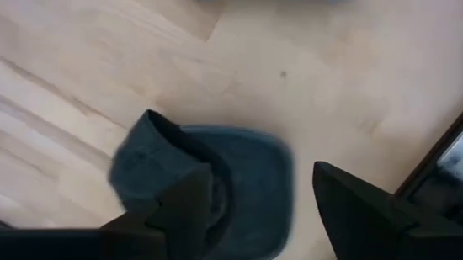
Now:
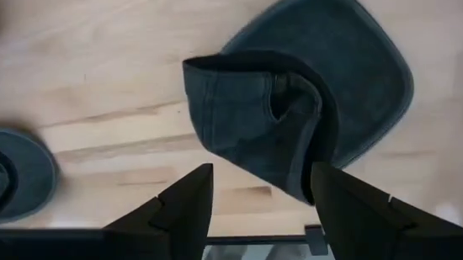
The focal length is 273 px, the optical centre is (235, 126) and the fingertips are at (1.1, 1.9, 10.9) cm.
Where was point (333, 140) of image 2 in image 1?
[209, 248]
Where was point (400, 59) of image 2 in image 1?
[289, 223]
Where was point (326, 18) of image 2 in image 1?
[268, 161]
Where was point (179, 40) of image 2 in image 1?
[154, 82]
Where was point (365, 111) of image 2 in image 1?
[244, 240]
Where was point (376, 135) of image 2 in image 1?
out of view
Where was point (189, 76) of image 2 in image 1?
[142, 128]
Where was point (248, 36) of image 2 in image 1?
[210, 133]
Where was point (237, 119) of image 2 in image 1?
[153, 181]
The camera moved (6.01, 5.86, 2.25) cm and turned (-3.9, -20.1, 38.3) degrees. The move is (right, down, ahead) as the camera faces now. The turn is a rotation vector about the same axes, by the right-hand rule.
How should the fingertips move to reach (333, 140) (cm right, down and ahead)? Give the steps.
In image 1: (209, 248)
Lens distortion: small
Without the rotation = (209, 248) rotated by (3.9, 20.1, -38.3) degrees = (380, 193)
Shift in y = 193 - 140 = 53 px
Pixels from centre = 193 - 126 = 67 px
Depth = (focal length · move down - pixels from centre · move ahead) / shift = (273 · 5.86 - 67 · 2.25) / 53 = (1599.78 - 150.75) / 53 = 1449.03 / 53 = 27.3 cm
Right of the camera ≈ 10.0 cm
Down from the camera ≈ 1.5 cm
Offset = (right, down, depth) - fingertips = (10.0, 1.5, 27.3) - (1.1, 1.9, 10.9) = (8.9, -0.4, 16.4) cm
Between the fingers? no
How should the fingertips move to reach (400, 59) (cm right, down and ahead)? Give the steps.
In image 1: (289, 223)
Lens distortion: small
Without the rotation = (289, 223) rotated by (3.9, 20.1, -38.3) degrees = (446, 122)
Shift in y = 122 - 59 = 63 px
Pixels from centre = 122 - 126 = -4 px
Depth = (focal length · move down - pixels from centre · move ahead) / shift = (273 · 5.86 - (-4) · 2.25) / 63 = (1599.78 - (-9)) / 63 = 1608.78 / 63 = 25.5 cm
Right of the camera ≈ 15.6 cm
Down from the camera ≈ -6.3 cm
Offset = (right, down, depth) - fingertips = (15.6, -6.3, 25.5) - (1.1, 1.9, 10.9) = (14.5, -8.2, 14.6) cm
Between the fingers? no
